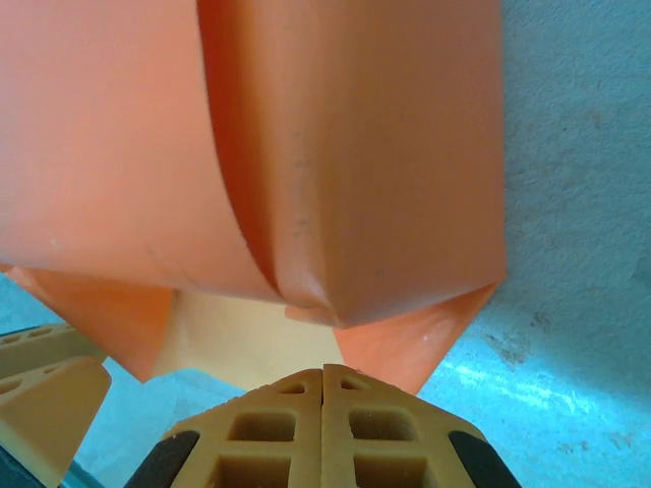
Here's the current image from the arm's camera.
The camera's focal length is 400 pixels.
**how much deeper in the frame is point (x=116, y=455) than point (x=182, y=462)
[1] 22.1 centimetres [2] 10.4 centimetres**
[1]

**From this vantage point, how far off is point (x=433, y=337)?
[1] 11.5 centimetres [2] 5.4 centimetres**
[1]

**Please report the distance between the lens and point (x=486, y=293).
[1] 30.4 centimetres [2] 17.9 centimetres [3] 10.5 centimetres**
[3]

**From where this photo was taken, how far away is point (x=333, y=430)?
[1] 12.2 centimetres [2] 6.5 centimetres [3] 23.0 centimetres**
[2]

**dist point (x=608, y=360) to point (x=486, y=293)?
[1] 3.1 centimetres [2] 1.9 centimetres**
[1]

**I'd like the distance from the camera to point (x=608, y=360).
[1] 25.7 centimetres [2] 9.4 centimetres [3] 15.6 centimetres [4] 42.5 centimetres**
[2]

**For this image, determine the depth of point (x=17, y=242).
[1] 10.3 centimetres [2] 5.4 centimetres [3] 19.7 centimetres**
[1]

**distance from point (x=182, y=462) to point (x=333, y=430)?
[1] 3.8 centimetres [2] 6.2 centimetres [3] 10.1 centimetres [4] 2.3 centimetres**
[4]

